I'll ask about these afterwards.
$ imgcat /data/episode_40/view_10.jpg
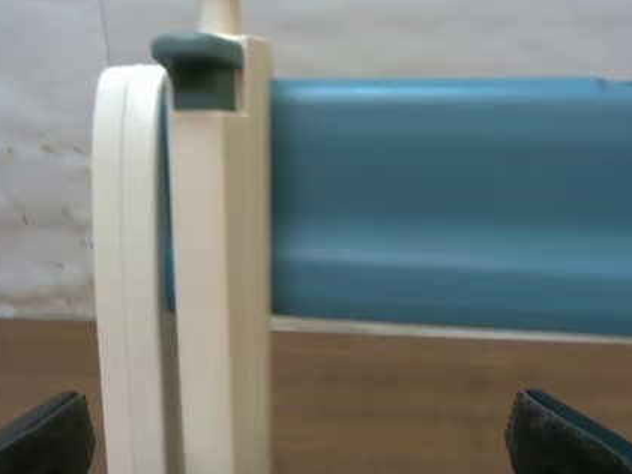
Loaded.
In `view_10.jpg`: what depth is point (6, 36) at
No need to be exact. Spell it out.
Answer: forty-three centimetres
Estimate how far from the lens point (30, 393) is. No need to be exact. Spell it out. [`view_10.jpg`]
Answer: forty-one centimetres
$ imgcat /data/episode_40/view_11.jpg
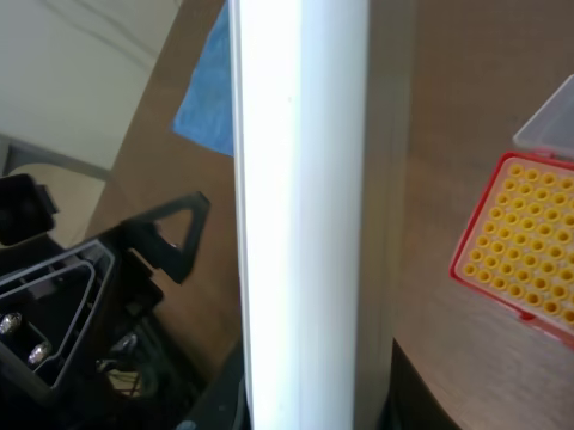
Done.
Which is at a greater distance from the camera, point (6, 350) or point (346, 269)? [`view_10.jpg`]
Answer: point (6, 350)
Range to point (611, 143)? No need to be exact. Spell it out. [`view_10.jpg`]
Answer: thirteen centimetres
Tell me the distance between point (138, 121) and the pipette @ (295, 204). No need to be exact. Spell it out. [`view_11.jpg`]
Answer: eighty-two centimetres
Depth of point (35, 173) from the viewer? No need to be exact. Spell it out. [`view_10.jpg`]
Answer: forty-seven centimetres
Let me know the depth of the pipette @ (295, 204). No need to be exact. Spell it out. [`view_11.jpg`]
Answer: six centimetres
